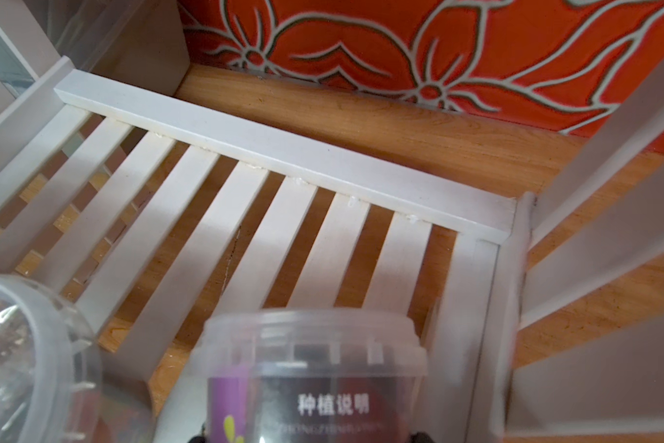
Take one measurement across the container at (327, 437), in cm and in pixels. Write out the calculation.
Physical size ~ 4.7 cm
Opposite edges: (207, 438), (409, 436)
Apparent size = sqrt((409 - 207)**2 + (438 - 436)**2) = 202 px
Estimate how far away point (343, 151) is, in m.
0.177
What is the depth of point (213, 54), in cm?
45.5
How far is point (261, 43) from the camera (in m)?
0.427
